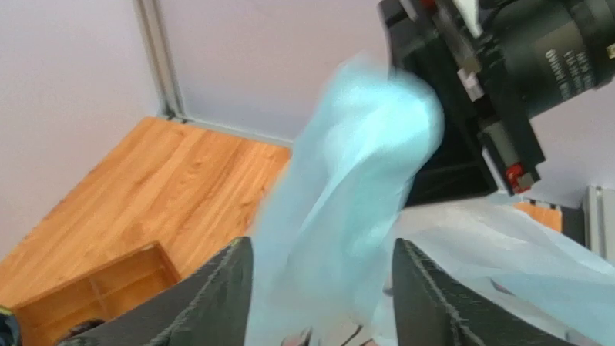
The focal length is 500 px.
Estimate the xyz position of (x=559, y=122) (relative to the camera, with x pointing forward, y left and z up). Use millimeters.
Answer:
(704, -361, 73)

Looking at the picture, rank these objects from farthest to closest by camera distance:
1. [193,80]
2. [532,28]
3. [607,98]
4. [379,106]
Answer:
1. [193,80]
2. [607,98]
3. [532,28]
4. [379,106]

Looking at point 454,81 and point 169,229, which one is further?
point 169,229

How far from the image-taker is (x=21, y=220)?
2.266 ft

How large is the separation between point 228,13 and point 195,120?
24.2 cm

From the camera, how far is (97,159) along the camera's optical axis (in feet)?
2.650

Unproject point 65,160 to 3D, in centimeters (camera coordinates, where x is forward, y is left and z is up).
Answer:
(74.4, 35.5, 1.8)

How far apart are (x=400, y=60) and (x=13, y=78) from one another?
593 mm

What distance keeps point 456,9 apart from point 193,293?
16.1 cm

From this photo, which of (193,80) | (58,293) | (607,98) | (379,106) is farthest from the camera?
(193,80)

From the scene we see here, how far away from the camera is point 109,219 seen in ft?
2.370

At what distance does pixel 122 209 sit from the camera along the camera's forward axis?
2.411ft

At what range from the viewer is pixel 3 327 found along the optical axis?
20.92 inches

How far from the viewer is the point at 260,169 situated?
79.2cm

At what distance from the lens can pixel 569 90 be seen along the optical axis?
0.213m

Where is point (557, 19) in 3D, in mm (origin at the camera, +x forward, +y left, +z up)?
(205, -104, 64)

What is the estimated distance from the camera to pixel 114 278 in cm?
61.7

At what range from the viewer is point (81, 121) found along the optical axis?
75.9cm

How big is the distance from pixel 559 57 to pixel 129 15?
0.741 meters

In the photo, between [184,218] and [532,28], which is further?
[184,218]

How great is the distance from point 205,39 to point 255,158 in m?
0.212

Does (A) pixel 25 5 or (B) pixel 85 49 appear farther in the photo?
(B) pixel 85 49
